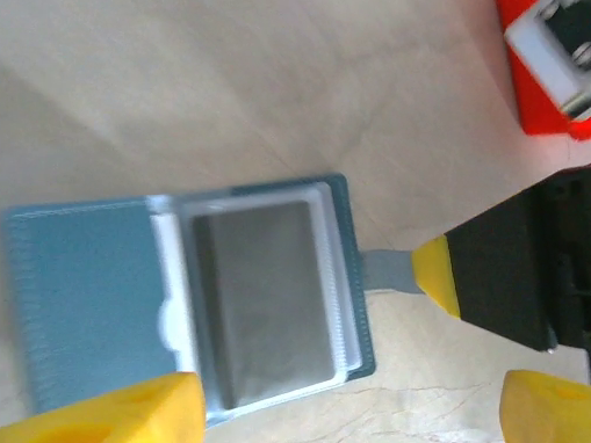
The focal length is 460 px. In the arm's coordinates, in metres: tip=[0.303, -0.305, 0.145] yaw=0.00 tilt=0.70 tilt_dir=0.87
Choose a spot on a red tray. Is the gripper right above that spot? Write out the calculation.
Red tray: pixel (527, 107)
Where the gripper would land: (214, 319)
Offset right in the image ≈ 0.186 m
Offset up in the image ≈ 0.119 m
Image right, in the arm's axes = (cos(yaw), sin(yaw)) = (cos(0.00), sin(0.00)) = (1.000, 0.000)
Image up, in the arm's axes = (-sin(yaw), cos(yaw)) = (0.000, 1.000)
Move = offset right * image right + offset up * image up = 0.186 * (1.000, 0.000) + 0.119 * (0.000, 1.000) = (0.186, 0.119) m
Target = tip + move = (0.303, -0.305) + (0.186, 0.119) = (0.489, -0.186) m
Length of the move = sqrt(0.186^2 + 0.119^2) = 0.221 m
Lined up (within 0.02 m)? 0.221 >= 0.02, so no
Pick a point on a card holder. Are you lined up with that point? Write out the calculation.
Card holder: pixel (81, 293)
Where the gripper would land: (214, 319)
Offset right in the image ≈ -0.052 m
Offset up in the image ≈ 0.013 m
Image right, in the arm's axes = (cos(yaw), sin(yaw)) = (cos(0.00), sin(0.00)) = (1.000, 0.000)
Image up, in the arm's axes = (-sin(yaw), cos(yaw)) = (0.000, 1.000)
Move = offset right * image right + offset up * image up = -0.052 * (1.000, 0.000) + 0.013 * (0.000, 1.000) = (-0.052, 0.013) m
Target = tip + move = (0.303, -0.305) + (-0.052, 0.013) = (0.251, -0.292) m
Length of the move = sqrt((-0.052)^2 + 0.013^2) = 0.054 m
Lined up (within 0.02 m)? 0.054 >= 0.02, so no
